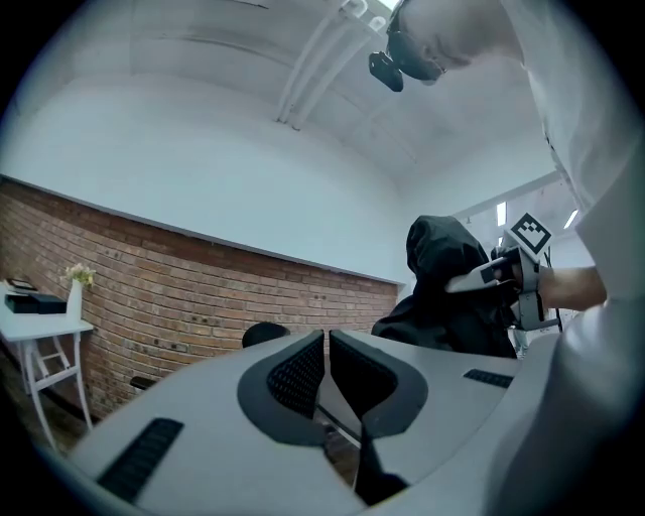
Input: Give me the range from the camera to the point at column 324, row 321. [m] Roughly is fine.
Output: About 1.10m.
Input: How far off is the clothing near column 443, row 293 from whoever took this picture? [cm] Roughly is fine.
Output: About 18cm.
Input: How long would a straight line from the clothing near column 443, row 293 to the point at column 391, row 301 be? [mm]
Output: About 1609mm.
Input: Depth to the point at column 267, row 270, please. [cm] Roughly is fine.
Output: About 98cm.
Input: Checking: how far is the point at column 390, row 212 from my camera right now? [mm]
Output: About 1859mm.
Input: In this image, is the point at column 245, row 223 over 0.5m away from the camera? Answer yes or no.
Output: Yes.
